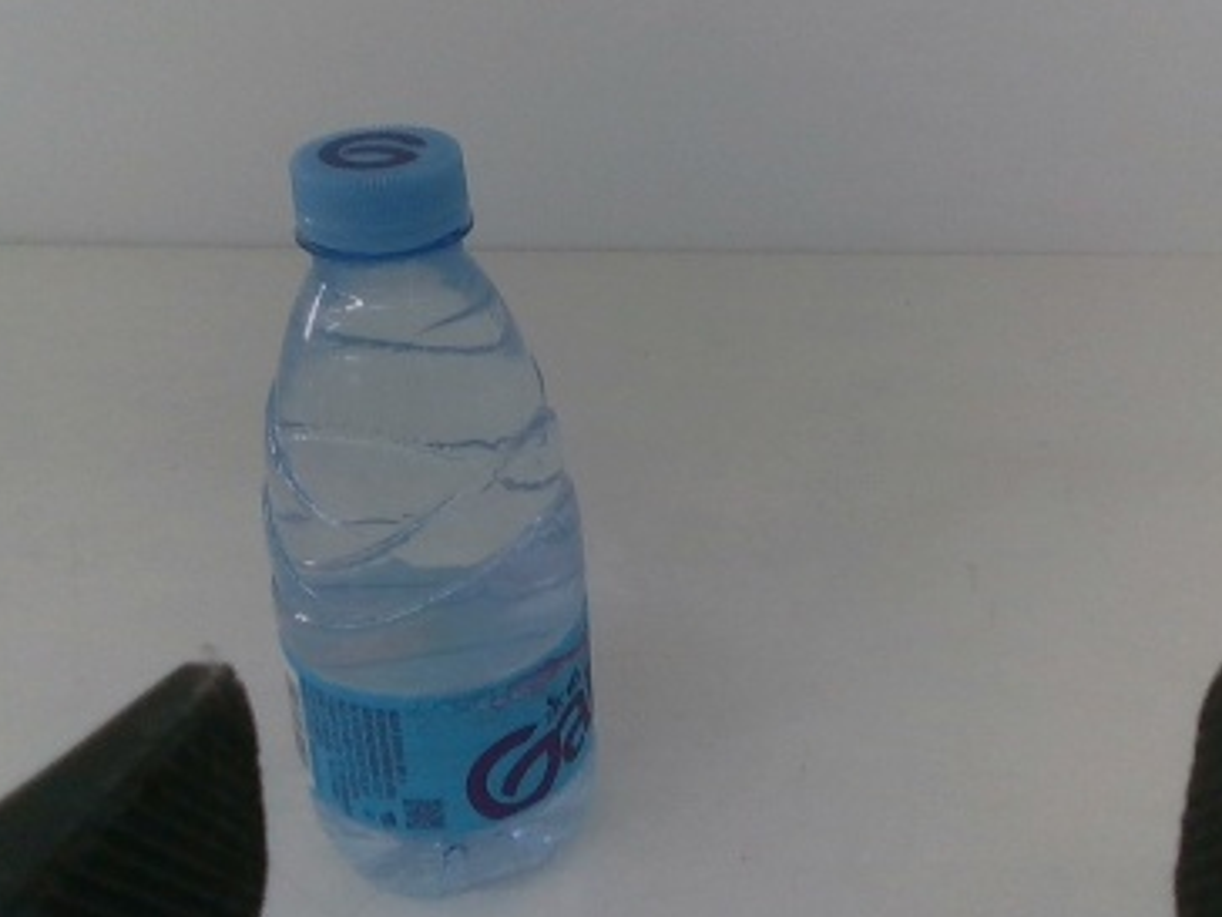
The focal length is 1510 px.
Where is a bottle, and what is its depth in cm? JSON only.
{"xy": [428, 542], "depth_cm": 28.7}
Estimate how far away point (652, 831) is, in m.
0.350
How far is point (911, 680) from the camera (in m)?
0.397
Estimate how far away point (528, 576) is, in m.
0.302
